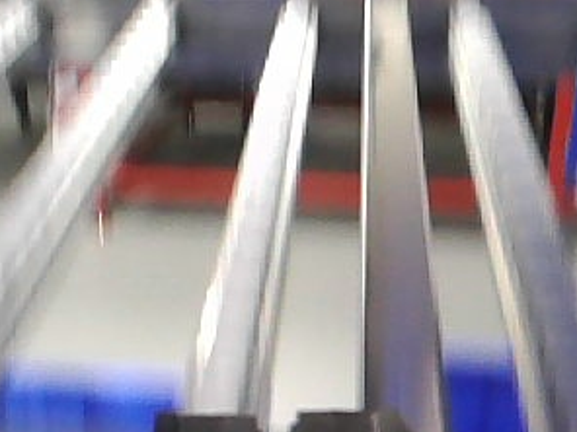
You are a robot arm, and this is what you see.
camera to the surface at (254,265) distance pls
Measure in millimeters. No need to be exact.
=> 566 millimeters
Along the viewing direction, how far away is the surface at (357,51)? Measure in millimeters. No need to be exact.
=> 1003 millimeters
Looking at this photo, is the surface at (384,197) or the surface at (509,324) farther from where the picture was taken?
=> the surface at (384,197)
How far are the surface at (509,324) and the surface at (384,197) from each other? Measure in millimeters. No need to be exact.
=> 119 millimeters
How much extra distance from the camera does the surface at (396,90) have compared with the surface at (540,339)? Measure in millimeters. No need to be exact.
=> 276 millimeters
